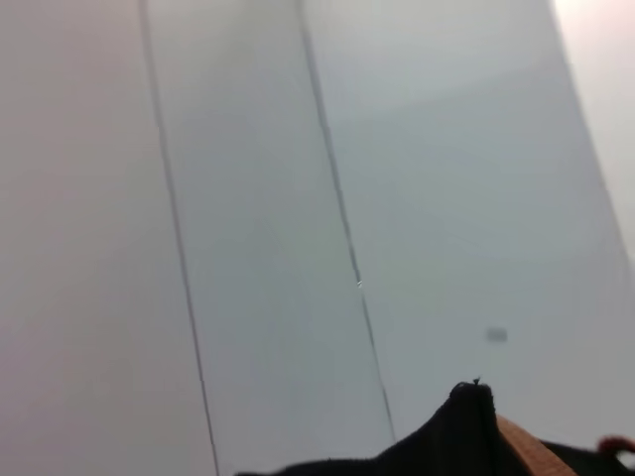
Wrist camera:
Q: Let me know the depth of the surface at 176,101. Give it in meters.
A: roughly 0.803 meters
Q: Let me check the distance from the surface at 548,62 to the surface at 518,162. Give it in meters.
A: roughly 0.163 meters
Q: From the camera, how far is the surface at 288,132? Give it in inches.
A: roughly 39.6 inches
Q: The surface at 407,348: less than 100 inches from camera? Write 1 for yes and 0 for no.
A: 1
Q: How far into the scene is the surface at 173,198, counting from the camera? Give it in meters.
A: roughly 0.762 meters
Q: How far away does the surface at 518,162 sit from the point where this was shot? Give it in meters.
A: roughly 0.991 meters
